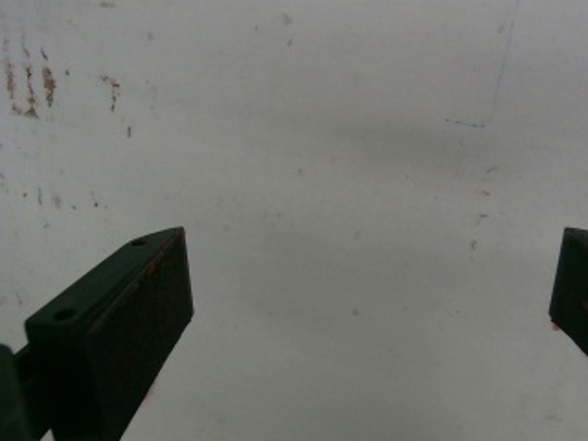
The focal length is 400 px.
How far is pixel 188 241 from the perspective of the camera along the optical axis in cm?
21.0

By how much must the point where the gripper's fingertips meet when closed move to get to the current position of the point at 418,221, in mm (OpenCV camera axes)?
(35, -6, 61)

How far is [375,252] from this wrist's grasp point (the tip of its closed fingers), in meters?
0.07

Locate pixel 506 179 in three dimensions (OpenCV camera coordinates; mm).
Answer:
(87, -17, 156)

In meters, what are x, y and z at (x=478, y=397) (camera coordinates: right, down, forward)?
(0.090, 0.087, 0.187)

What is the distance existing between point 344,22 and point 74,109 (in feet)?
0.46

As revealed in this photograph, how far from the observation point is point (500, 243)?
0.16 m

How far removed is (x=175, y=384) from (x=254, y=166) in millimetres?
143

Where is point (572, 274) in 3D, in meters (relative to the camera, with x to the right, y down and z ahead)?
(0.059, 0.011, 0.079)

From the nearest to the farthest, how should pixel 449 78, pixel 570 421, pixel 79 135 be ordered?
pixel 449 78 → pixel 570 421 → pixel 79 135

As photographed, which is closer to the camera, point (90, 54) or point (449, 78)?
point (449, 78)

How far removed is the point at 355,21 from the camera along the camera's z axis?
15.7cm

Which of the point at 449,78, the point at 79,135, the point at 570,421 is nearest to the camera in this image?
the point at 449,78

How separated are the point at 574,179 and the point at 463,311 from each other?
0.07 metres

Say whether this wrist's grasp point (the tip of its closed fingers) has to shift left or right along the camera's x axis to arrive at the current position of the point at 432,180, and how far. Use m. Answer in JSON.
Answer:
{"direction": "right", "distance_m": 0.039}

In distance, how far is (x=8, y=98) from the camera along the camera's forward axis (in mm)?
218

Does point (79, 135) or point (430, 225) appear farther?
point (79, 135)

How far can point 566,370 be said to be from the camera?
0.17 m

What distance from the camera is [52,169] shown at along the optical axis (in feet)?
0.73

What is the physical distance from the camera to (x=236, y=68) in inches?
6.98

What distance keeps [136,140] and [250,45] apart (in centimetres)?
7.4

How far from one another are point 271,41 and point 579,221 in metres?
0.15

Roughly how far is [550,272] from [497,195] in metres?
0.04

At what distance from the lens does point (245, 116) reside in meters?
0.18

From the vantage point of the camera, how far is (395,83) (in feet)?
0.52

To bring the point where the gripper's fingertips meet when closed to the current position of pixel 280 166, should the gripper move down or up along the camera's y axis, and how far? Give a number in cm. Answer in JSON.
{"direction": "up", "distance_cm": 3.1}
